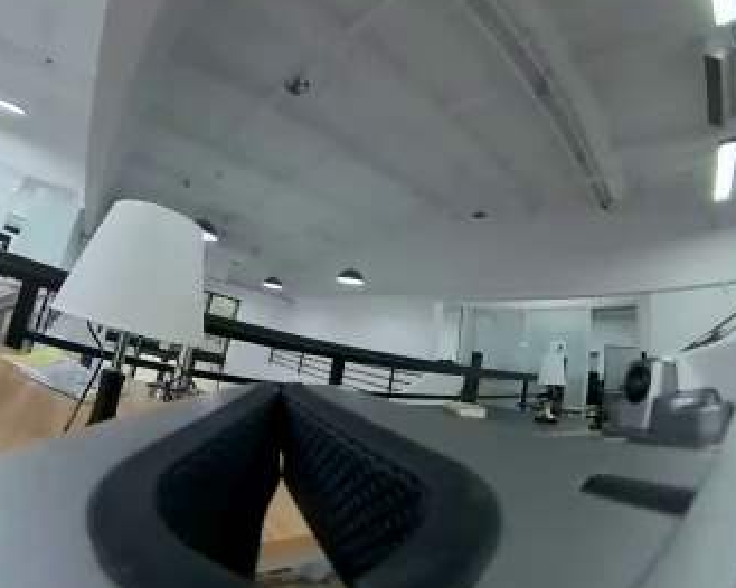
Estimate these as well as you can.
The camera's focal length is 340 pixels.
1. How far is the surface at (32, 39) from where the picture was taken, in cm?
196 cm
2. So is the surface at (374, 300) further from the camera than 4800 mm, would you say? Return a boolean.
true
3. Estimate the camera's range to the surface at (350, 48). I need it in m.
2.53 m
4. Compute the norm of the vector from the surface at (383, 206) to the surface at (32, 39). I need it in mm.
5883 mm
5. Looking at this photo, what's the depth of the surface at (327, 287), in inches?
250 in
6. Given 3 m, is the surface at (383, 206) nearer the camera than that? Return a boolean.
false
